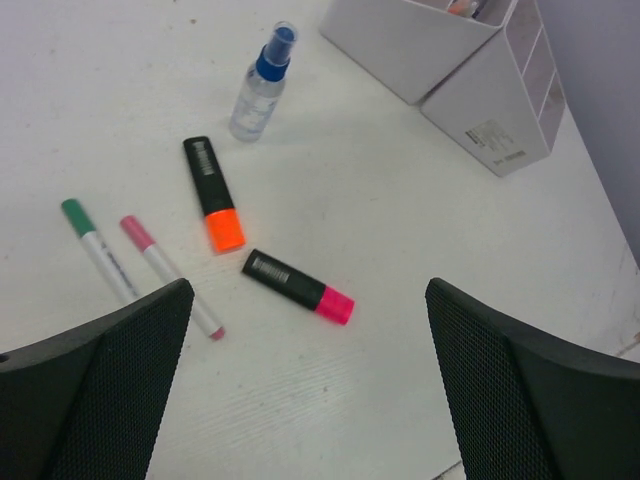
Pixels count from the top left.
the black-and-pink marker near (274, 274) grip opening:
0.024 m
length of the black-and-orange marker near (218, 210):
0.106 m
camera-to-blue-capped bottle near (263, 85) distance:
0.295 m
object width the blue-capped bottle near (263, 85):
0.029 m
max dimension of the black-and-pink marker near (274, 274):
0.103 m
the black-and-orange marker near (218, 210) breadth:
0.025 m
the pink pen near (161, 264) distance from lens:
0.309 m
